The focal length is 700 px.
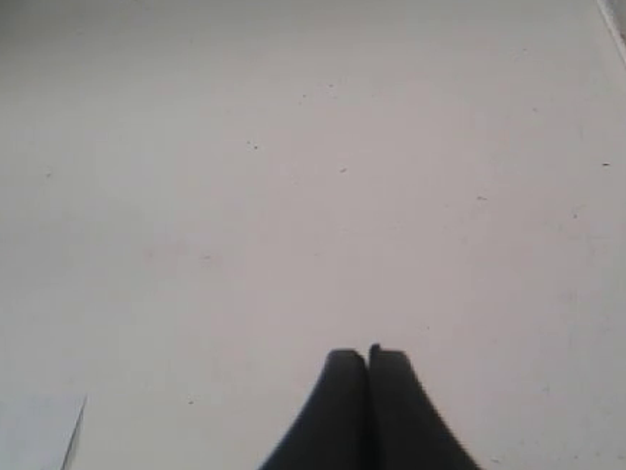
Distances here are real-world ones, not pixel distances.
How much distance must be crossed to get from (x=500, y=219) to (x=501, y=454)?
0.408 ft

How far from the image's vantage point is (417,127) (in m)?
0.399

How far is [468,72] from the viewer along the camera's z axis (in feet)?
1.428

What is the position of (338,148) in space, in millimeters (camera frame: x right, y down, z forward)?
(14, -48, 391)

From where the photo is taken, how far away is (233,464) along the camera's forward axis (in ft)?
0.857

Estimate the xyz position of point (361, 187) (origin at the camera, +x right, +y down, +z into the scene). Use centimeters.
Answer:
(2.5, -2.5, 36.5)

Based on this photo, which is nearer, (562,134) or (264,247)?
(264,247)

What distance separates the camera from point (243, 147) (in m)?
0.400

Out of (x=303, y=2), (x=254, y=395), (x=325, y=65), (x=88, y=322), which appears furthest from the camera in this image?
(x=303, y=2)

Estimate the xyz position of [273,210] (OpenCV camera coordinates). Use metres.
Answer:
(-0.020, -0.012, 0.358)

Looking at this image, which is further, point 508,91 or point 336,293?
point 508,91

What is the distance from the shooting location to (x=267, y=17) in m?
0.510

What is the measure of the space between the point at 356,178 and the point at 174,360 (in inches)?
5.30

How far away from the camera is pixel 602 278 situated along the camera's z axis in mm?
306

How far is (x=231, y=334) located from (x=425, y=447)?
224 mm

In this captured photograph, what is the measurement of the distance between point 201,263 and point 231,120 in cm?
11.7

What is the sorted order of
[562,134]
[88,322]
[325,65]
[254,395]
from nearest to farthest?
[254,395] < [88,322] < [562,134] < [325,65]

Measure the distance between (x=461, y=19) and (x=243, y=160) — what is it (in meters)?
0.202

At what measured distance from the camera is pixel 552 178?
0.356 meters

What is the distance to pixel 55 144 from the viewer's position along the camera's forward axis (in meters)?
0.416

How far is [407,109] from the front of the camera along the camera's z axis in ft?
1.354

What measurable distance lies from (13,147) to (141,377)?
0.634 ft

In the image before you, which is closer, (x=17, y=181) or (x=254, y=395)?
(x=254, y=395)
